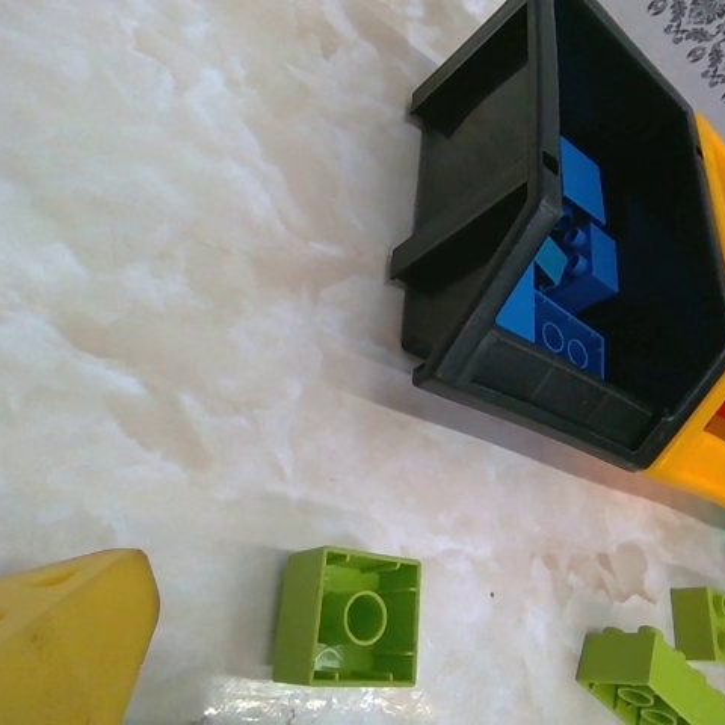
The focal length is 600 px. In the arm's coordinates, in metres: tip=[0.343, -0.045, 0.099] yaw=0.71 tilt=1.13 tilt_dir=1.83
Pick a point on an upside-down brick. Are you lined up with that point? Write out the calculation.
Upside-down brick: at (352, 613)
Going straight down, the gripper lands at: (222, 619)
Offset right in the image ≈ 0.028 m
Offset up in the image ≈ 0.002 m
Image right, in the arm's axes = (cos(yaw), sin(yaw)) = (cos(0.71), sin(0.71)) = (0.758, 0.652)
Image up, in the arm's axes = (-sin(yaw), cos(yaw)) = (-0.652, 0.758)
Move = offset right × image right + offset up × image up = 0.028 × (0.758, 0.652) + 0.002 × (-0.652, 0.758) = (0.020, 0.020) m
Goal = tip + move = (0.343, -0.045) + (0.020, 0.020) = (0.363, -0.025) m
Length of the move = √(0.020² + 0.020²) = 0.028 m
Lined up (within 0.02 m)? 0.028 ≥ 0.02, so no
